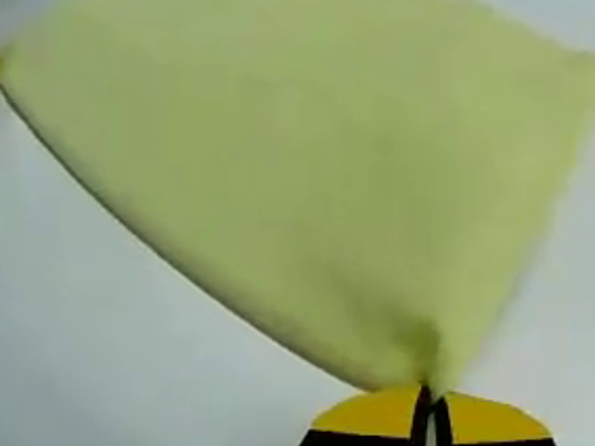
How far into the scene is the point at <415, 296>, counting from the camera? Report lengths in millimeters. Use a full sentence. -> In camera coordinates, the point at <415, 296> has a depth of 128 mm.
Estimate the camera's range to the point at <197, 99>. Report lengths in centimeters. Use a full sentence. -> From where the picture was taken, the point at <197, 99> is about 19.3 cm away.
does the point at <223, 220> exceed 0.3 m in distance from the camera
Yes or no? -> no
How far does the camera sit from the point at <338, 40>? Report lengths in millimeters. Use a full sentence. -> The point at <338, 40> appears at a camera distance of 208 mm.
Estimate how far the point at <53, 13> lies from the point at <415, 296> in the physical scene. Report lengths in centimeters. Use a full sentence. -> In the real scene, the point at <415, 296> and the point at <53, 13> are separated by 34.3 cm, point to point.
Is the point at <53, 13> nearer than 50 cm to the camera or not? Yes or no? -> yes
